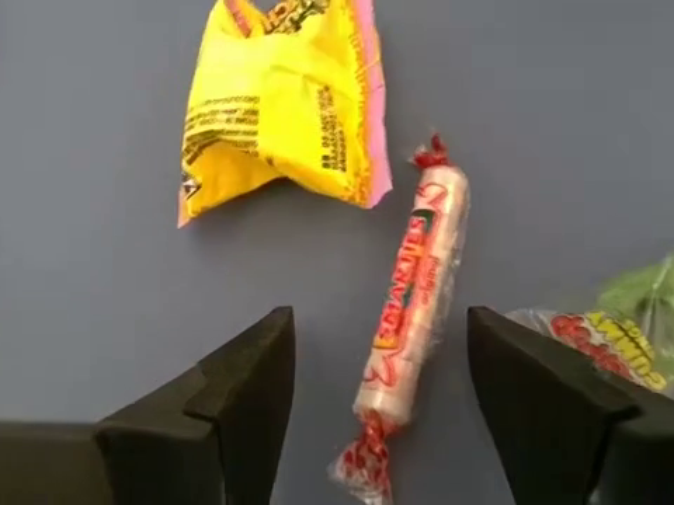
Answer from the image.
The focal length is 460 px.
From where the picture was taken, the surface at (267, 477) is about 8.0 cm away.
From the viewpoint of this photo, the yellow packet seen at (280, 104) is 11.1 cm away.
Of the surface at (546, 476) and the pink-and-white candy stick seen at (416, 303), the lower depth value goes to the surface at (546, 476).
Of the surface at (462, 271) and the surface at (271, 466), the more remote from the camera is the surface at (462, 271).
